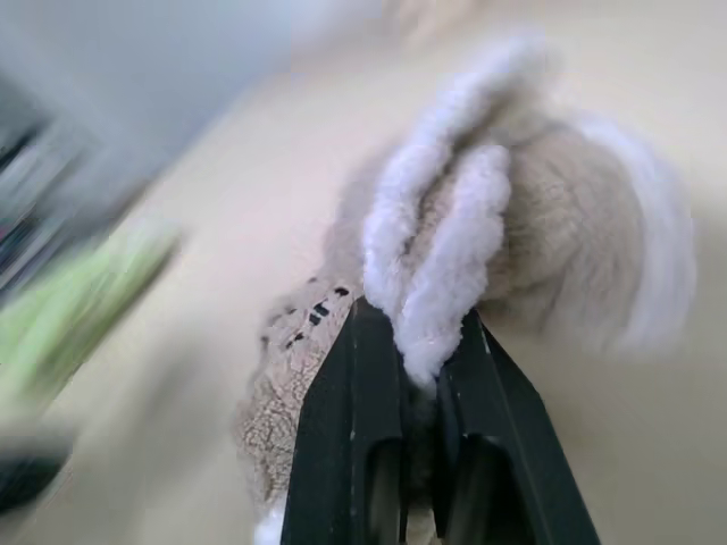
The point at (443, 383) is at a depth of 6.4cm.
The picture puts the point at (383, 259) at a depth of 7.2cm.
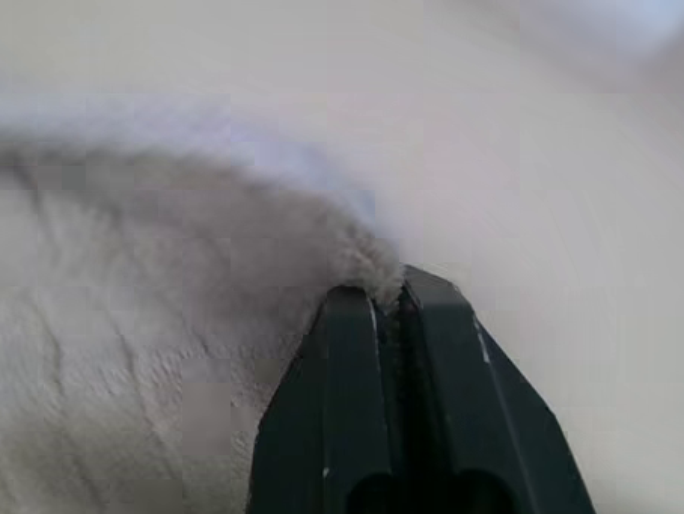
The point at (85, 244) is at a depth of 10.3cm.
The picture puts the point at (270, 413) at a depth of 6.6cm.
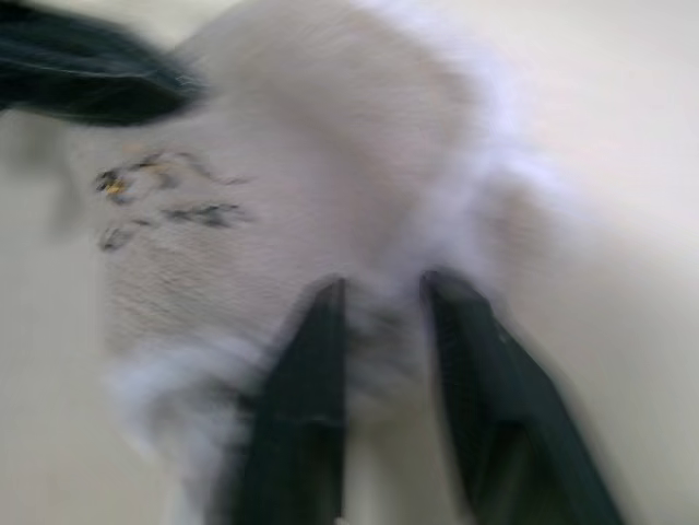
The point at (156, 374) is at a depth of 9.0cm.
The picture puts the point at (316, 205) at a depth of 11.3cm.
